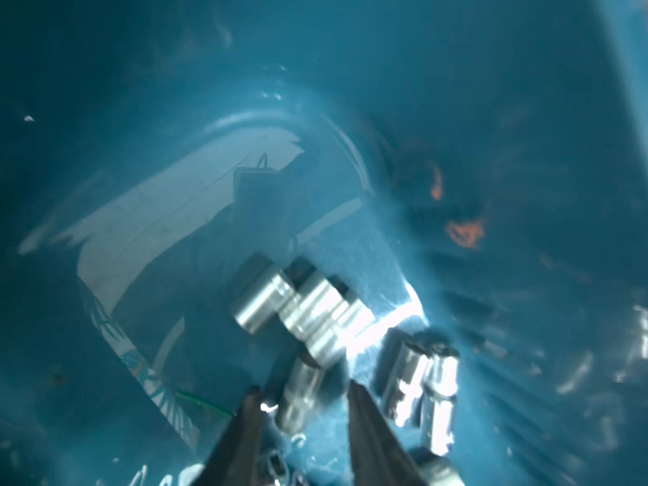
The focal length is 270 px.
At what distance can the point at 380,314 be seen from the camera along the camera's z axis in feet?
0.337

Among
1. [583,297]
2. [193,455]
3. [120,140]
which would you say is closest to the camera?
[583,297]

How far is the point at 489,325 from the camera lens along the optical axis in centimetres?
8.5

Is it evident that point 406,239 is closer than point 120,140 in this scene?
No

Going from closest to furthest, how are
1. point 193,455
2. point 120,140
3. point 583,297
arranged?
point 583,297
point 120,140
point 193,455

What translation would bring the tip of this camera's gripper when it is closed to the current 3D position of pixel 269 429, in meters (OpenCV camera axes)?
(-0.014, 0.014, 0.004)

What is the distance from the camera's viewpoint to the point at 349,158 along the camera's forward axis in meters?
0.089

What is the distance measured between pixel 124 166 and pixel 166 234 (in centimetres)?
2.2

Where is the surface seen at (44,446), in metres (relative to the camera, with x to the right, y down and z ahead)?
(-0.089, 0.060, 0.081)

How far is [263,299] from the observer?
0.083 metres

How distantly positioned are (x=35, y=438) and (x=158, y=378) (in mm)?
39

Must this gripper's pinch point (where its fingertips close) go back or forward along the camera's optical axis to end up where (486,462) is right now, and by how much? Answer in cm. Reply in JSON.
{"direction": "forward", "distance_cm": 2.4}

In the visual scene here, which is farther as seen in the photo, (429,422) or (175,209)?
(429,422)

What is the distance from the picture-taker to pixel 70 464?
0.083m

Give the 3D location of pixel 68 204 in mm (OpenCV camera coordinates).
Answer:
(-75, -10, 75)

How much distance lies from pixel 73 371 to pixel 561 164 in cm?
13.0

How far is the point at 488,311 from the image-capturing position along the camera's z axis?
0.081 meters

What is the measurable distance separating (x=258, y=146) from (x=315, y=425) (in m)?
0.097

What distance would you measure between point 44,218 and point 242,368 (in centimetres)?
7.4

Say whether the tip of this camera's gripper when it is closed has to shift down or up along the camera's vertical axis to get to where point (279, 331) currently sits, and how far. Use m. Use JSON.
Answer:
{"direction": "up", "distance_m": 0.021}

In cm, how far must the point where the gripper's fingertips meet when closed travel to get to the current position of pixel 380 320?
3.6

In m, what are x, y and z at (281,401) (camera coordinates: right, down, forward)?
(-0.015, 0.052, 0.095)

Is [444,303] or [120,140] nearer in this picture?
[120,140]

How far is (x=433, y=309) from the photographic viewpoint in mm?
103

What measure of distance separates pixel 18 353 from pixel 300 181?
0.326 feet

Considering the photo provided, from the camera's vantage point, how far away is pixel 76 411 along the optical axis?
8.3 centimetres

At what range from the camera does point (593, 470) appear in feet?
0.262
